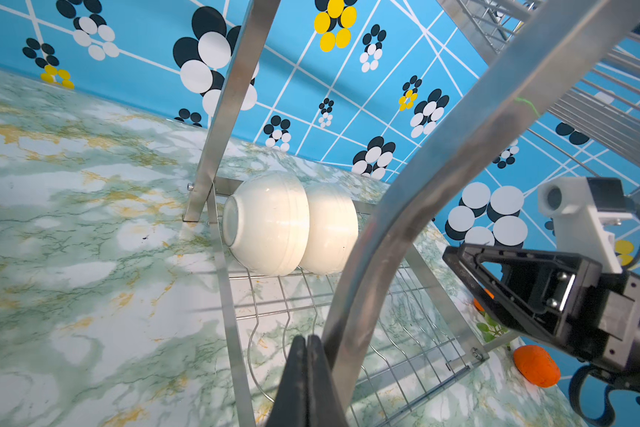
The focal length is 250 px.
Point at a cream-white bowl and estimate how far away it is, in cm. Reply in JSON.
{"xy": [266, 209], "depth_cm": 25.2}
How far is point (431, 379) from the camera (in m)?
0.379
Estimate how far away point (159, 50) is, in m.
0.427
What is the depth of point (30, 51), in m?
0.369
